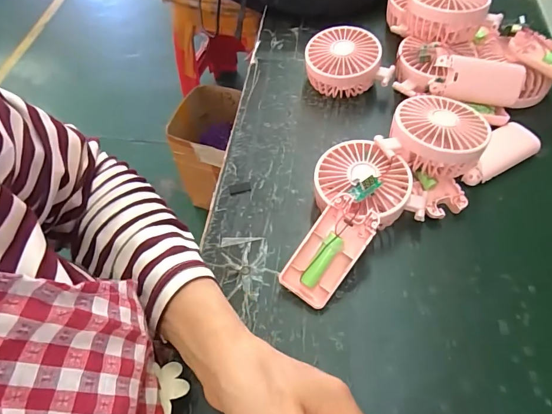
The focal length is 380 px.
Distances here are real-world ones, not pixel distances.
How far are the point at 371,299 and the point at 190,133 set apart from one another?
93.3cm

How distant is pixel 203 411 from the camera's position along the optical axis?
11.50 inches

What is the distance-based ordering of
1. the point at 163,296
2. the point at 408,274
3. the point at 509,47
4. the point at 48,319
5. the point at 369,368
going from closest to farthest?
the point at 48,319 < the point at 163,296 < the point at 369,368 < the point at 408,274 < the point at 509,47

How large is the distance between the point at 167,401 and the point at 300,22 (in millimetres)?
493

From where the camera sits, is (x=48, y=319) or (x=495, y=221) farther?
(x=495, y=221)

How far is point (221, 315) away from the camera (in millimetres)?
232

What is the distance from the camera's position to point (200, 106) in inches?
43.34

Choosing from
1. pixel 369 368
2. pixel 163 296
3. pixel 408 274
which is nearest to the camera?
pixel 163 296

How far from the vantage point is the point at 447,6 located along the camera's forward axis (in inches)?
15.81

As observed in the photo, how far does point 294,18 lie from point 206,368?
0.487 meters

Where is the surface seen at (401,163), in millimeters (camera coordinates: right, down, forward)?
(117, -41, 349)

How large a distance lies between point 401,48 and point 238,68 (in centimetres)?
121.1

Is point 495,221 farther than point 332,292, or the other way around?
point 495,221

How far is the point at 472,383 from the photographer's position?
0.945ft

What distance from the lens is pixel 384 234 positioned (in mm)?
361

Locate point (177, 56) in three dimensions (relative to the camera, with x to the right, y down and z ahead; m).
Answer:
(-0.299, -0.461, 1.176)

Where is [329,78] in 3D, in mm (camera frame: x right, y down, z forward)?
(62, -148, 436)

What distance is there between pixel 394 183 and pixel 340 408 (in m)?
0.200

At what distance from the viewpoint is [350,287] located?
0.337 metres

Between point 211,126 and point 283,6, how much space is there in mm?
614

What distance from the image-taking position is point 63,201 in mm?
277

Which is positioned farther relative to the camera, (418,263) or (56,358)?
(418,263)

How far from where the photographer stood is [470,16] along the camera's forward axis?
0.401m
